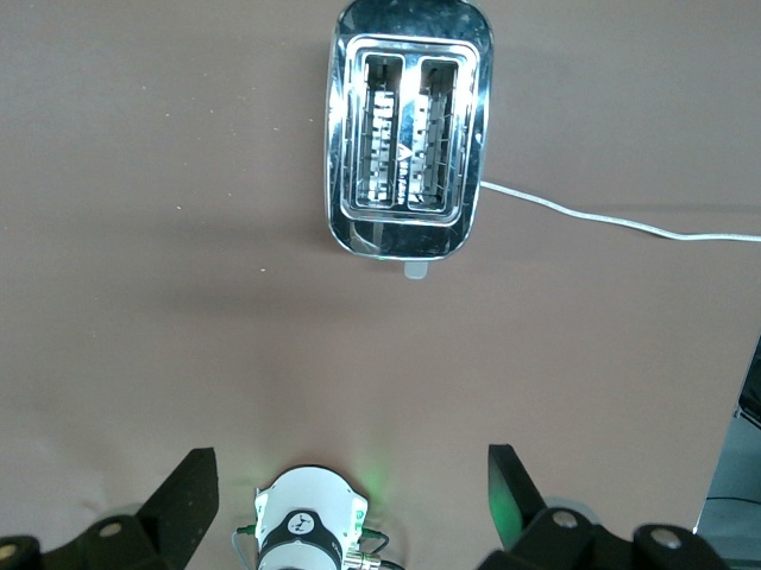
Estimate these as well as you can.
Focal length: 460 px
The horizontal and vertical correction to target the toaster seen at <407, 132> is 36 mm to the right and 174 mm up.
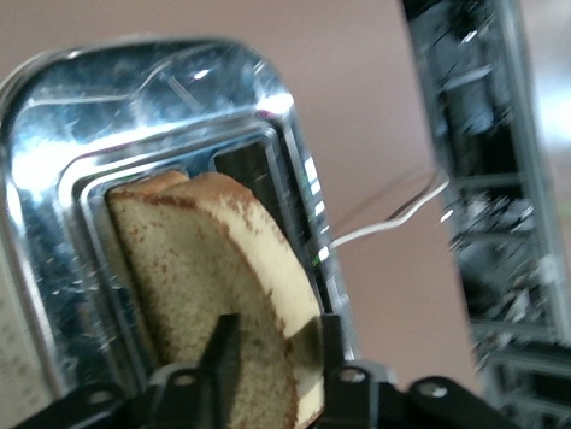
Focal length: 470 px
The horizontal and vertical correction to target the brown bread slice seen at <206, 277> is 25 mm to the left and 22 mm up.
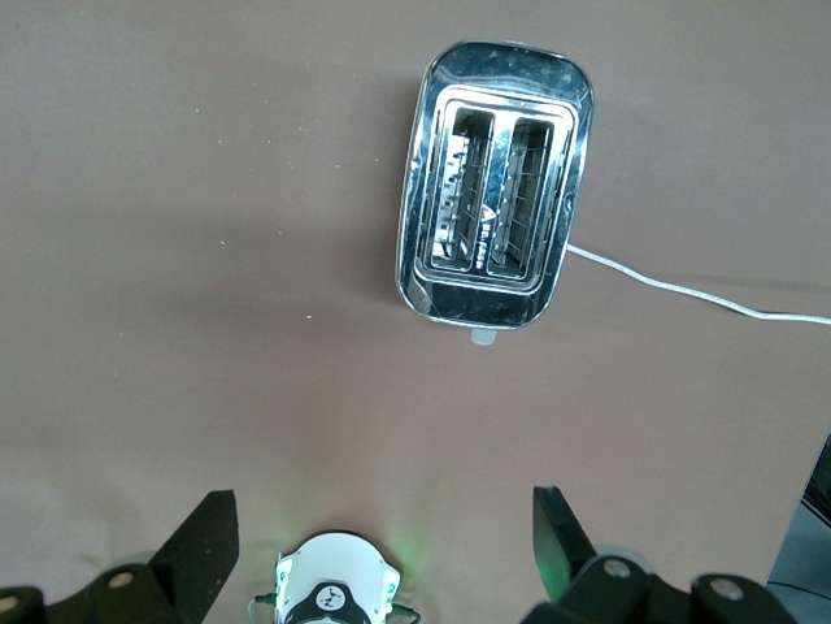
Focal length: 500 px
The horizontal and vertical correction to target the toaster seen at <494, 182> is 79 mm to the right and 141 mm up.
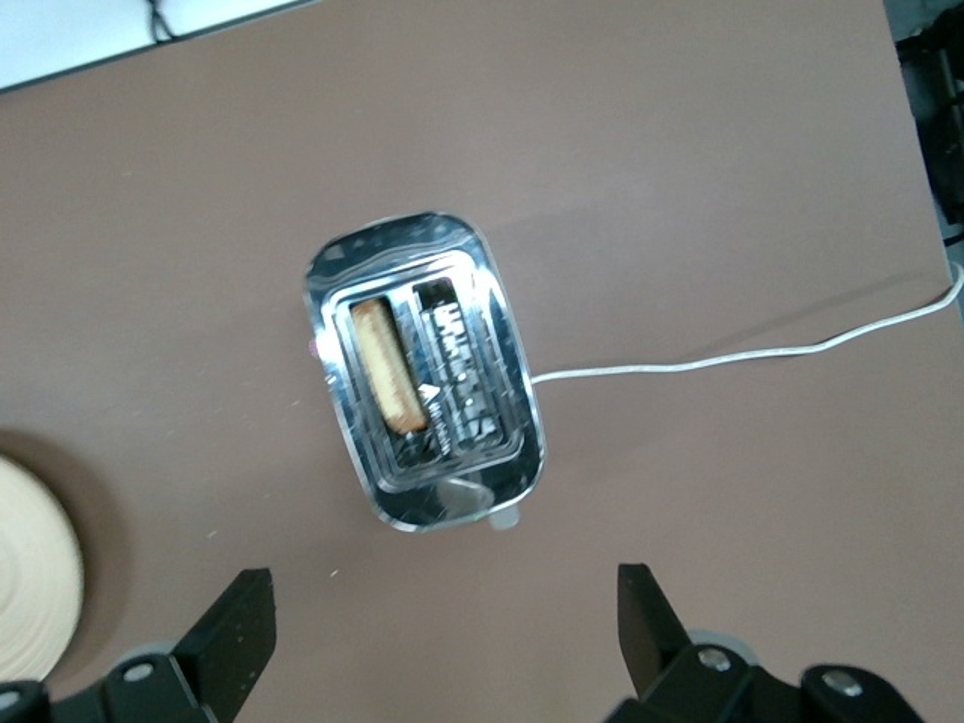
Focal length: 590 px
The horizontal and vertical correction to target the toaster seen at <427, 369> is 33 mm to the left and 20 mm up.
